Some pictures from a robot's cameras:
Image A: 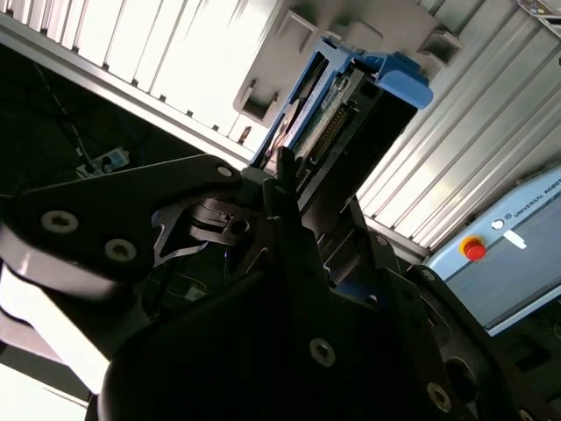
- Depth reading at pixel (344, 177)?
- about 13.0 centimeters
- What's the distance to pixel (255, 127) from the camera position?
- about 48.5 centimeters
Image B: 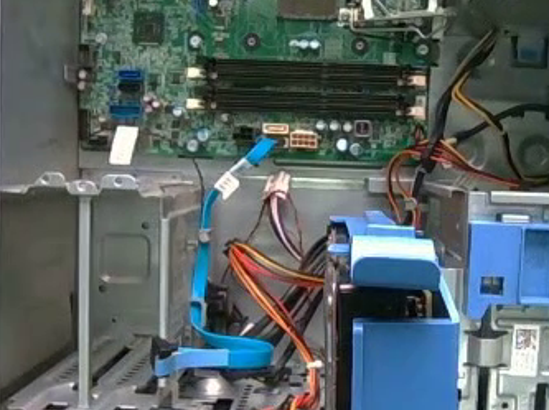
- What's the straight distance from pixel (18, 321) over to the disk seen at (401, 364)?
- about 30.5 centimeters
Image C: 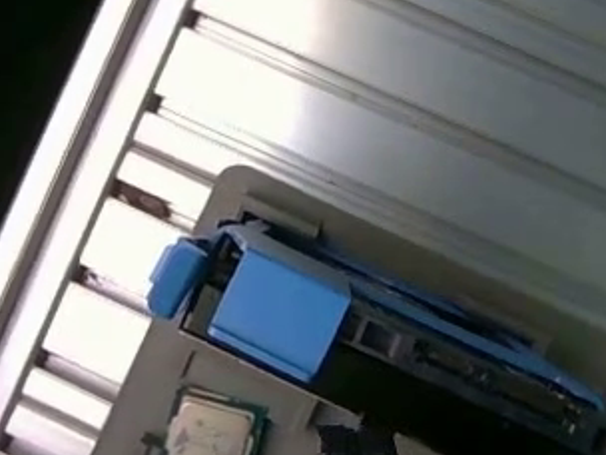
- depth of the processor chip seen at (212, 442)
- about 32.0 centimeters
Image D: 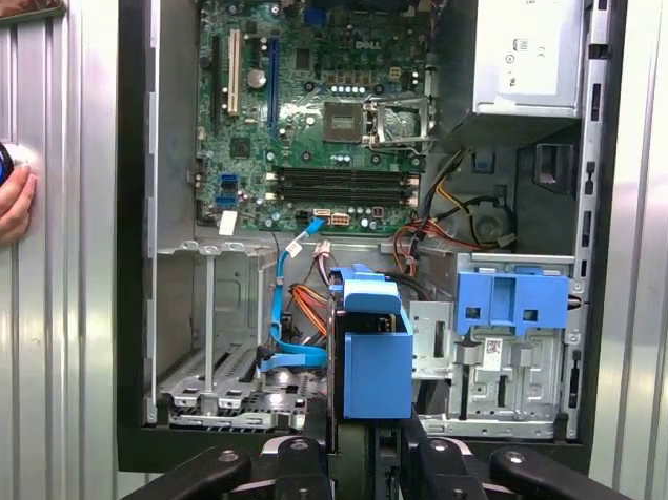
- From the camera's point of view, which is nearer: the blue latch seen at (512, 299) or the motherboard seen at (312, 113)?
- the blue latch
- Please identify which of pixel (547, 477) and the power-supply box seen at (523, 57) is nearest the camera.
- pixel (547, 477)
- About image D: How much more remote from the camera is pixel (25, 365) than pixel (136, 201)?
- about 18.1 centimeters
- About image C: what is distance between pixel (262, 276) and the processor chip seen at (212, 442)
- about 16.3 centimeters
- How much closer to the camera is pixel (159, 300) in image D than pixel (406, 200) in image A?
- 17.5 centimeters
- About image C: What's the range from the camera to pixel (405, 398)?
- about 18.0 centimeters
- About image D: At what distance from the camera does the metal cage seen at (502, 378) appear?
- about 31.3 centimeters
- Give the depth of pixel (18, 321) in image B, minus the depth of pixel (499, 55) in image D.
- 6.4 centimeters
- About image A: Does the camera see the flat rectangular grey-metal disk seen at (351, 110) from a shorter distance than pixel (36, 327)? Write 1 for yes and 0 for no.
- 0
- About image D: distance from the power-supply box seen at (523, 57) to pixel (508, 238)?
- about 19.6 centimeters
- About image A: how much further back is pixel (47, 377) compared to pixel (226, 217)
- about 22.3 centimeters
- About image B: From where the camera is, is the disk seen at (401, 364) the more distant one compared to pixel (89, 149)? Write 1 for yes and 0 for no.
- 0
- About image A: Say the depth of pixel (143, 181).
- about 9.1 centimeters
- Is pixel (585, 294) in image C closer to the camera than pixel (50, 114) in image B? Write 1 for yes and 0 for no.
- 1
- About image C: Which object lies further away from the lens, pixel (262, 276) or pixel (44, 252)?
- pixel (44, 252)
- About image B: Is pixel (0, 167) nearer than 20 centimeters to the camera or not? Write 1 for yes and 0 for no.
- 0
